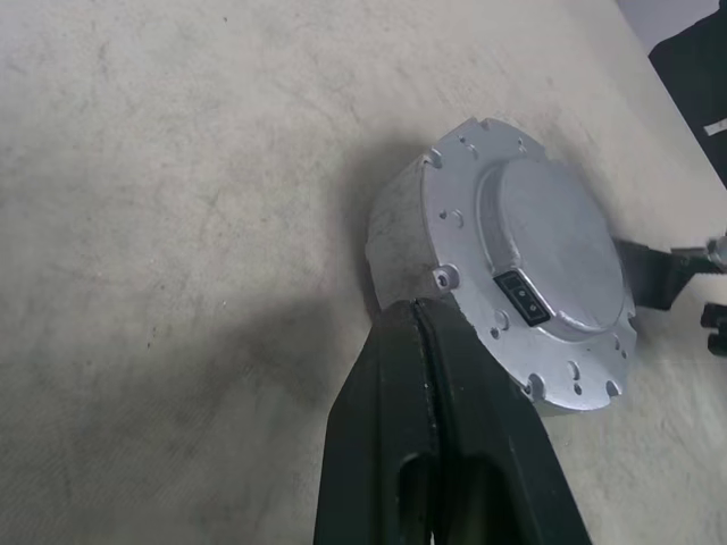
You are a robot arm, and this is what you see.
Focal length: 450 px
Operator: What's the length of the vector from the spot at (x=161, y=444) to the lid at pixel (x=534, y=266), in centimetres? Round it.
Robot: 10 centimetres
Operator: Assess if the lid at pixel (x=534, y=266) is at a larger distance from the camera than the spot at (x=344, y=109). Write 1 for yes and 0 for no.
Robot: 0
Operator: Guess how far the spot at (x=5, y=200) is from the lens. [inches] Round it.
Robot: 4 inches
